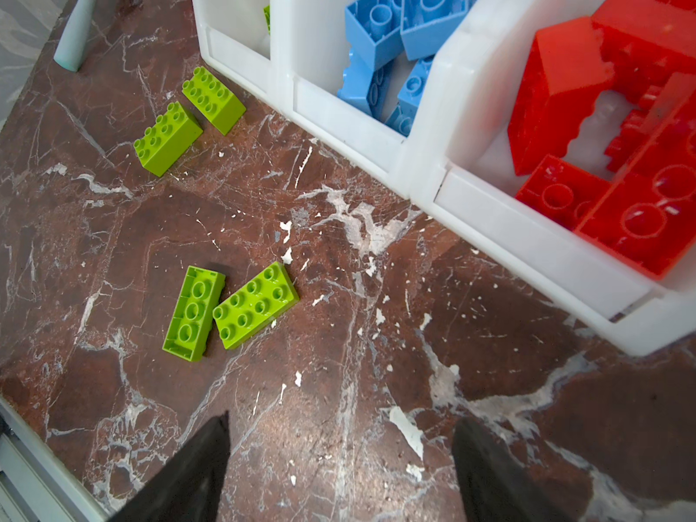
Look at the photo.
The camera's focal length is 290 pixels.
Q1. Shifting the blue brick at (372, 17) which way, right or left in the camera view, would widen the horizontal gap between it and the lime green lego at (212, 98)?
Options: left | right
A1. right

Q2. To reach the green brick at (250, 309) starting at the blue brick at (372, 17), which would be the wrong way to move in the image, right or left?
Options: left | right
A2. right

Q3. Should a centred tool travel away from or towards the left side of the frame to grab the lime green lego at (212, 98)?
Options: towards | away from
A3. towards

